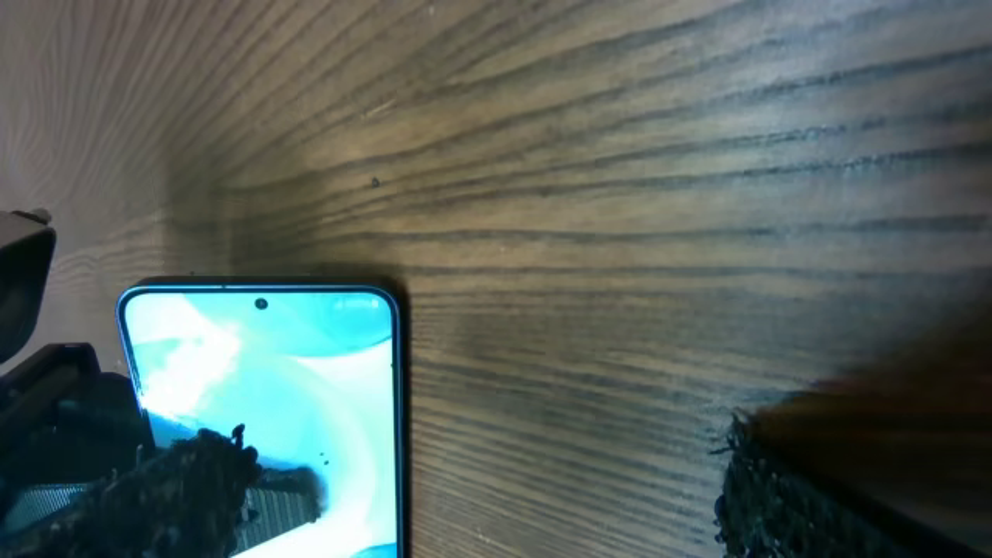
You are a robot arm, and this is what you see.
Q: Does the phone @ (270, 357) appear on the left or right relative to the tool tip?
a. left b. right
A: a.
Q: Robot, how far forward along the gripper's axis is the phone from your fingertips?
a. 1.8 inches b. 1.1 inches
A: a.
